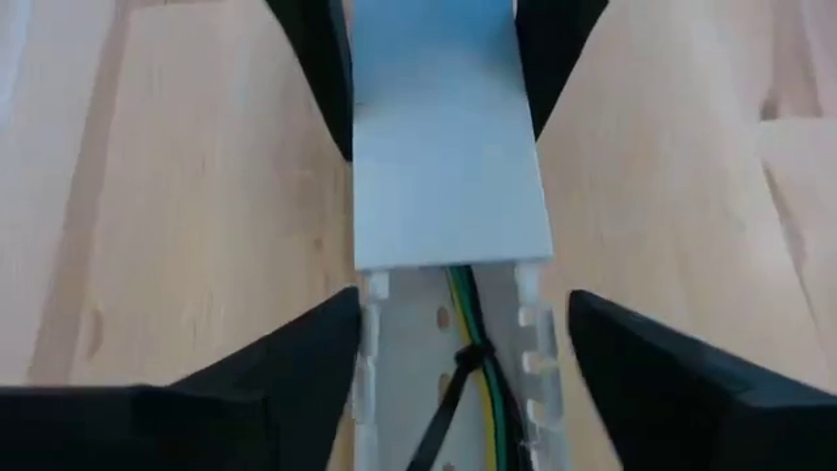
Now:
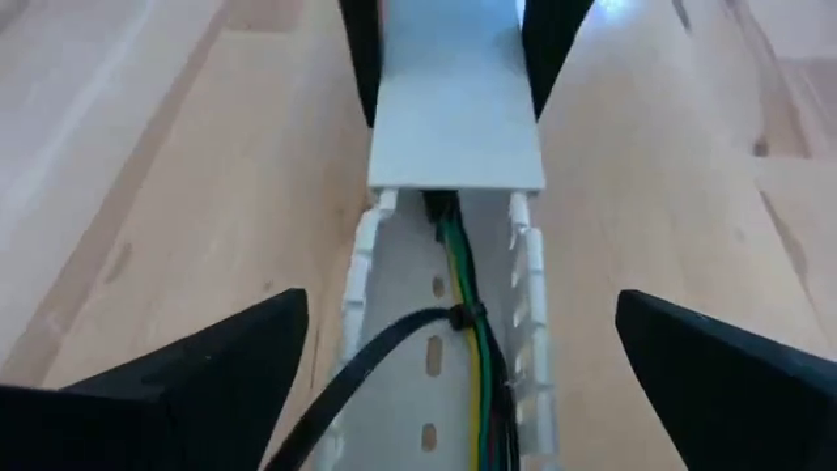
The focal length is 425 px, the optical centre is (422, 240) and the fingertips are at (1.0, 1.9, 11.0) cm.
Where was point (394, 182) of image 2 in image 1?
[384, 264]
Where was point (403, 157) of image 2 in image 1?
[392, 230]
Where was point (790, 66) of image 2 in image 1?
out of view
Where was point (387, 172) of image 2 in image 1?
[375, 255]
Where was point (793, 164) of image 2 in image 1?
[802, 127]
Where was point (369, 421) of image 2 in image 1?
out of view
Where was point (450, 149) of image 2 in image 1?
[440, 212]
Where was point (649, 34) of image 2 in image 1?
out of view
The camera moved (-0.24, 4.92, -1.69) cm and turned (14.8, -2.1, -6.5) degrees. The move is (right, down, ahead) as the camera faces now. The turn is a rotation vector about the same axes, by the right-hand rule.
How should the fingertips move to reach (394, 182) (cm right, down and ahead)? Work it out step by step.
Match in image 1: (384, 264)
Lens distortion: small
With the camera's turn undone = (384, 264) rotated by (-14.8, 2.1, 6.5) degrees = (389, 374)
Disparity in y = 374 - 182 = 192 px
Pixels from centre = 374 - 240 = 134 px
Depth = (focal length * move down - pixels from centre * move ahead) / disparity = (425 * 4.92 - 134 * (-1.69)) / 192 = (2091 - (-226.46)) / 192 = 2317.46 / 192 = 12.1 cm
Right of the camera = (x - centre x) * depth / focal length = (394 - 422) * 12.1 / 425 = -0.8 cm
Down from the camera = (y - centre y) * depth / focal length = (182 - 240) * 12.1 / 425 = -1.7 cm
Offset = (right, down, depth) - fingertips = (-0.8, -1.7, 12.1) - (1.0, 1.9, 11.0) = (-1.8, -3.6, 1.1) cm
Is that point where the fingertips would close? no
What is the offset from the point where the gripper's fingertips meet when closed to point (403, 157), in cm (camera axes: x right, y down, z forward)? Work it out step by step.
Match in image 1: (392, 230)
Lens distortion: small
With the camera's turn undone = (392, 230) rotated by (-14.8, 2.1, 6.5) degrees = (402, 339)
Disparity in y = 339 - 157 = 182 px
Pixels from centre = 339 - 240 = 99 px
Depth = (focal length * move down - pixels from centre * move ahead) / disparity = (425 * 4.92 - 99 * (-1.69)) / 182 = (2091 - (-167.31)) / 182 = 2258.31 / 182 = 12.4 cm
Right of the camera = (x - centre x) * depth / focal length = (403 - 422) * 12.4 / 425 = -0.6 cm
Down from the camera = (y - centre y) * depth / focal length = (157 - 240) * 12.4 / 425 = -2.4 cm
Offset = (right, down, depth) - fingertips = (-0.6, -2.4, 12.4) - (1.0, 1.9, 11.0) = (-1.6, -4.3, 1.4) cm
Is that point where the fingertips would close? no
